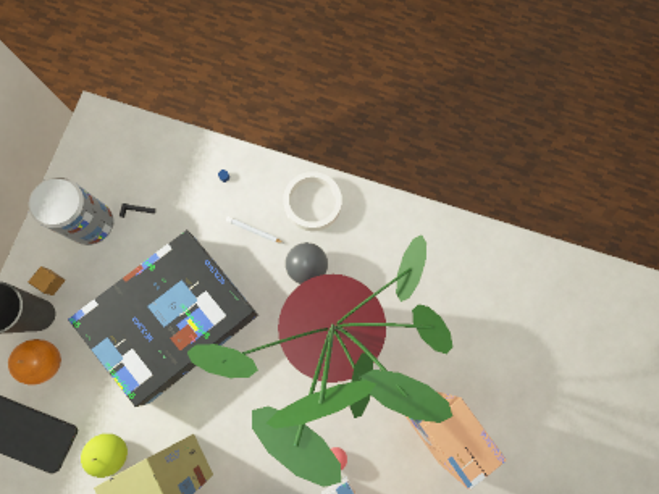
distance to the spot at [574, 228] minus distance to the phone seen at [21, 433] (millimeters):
757
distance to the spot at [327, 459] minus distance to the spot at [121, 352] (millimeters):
-344
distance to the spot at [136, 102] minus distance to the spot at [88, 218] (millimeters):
839
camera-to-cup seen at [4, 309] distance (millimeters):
748
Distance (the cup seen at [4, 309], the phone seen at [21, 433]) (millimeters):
184
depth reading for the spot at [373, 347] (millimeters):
652
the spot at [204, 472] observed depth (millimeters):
703
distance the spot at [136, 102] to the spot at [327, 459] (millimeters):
1467
